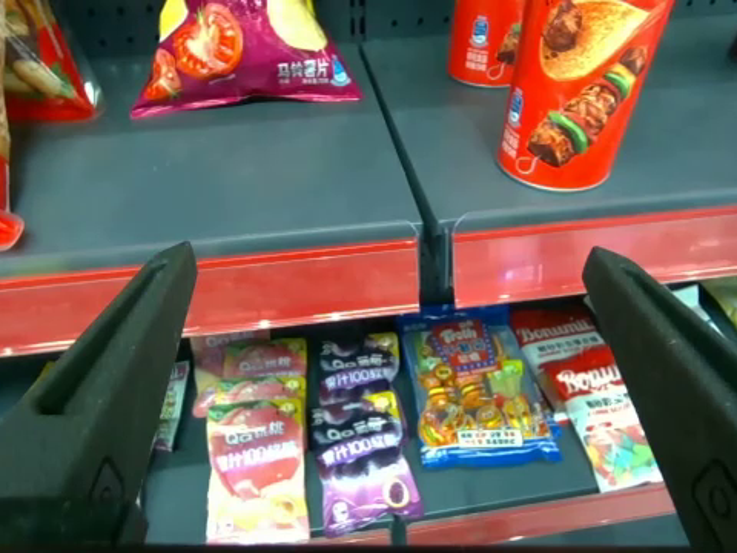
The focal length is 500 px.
Which of these two is further from the camera: the spot at pixel [337, 149], the spot at pixel [309, 417]? Answer in JSON. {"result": "spot at pixel [309, 417]"}
Order the spot at pixel [590, 39] and the spot at pixel [366, 51] by distance to the camera: which is closest? Answer in JSON. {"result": "spot at pixel [590, 39]"}
Please identify which of the spot at pixel [550, 269] and the spot at pixel [369, 105] is nearest the camera. Answer in JSON. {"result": "spot at pixel [550, 269]"}
Less than 2 inches between the lens and the spot at pixel [152, 395]? Answer in JSON. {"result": false}
